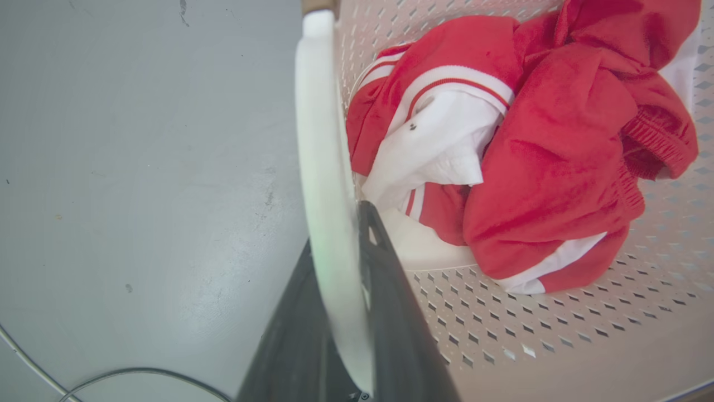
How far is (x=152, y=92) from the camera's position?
276 mm

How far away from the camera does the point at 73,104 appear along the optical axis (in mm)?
275

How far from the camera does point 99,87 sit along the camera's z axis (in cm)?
27.6

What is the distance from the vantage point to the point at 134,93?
0.28 m

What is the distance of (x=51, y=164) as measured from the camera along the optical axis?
0.883 ft

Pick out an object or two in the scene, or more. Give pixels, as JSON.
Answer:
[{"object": "laundry basket", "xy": [557, 335]}]
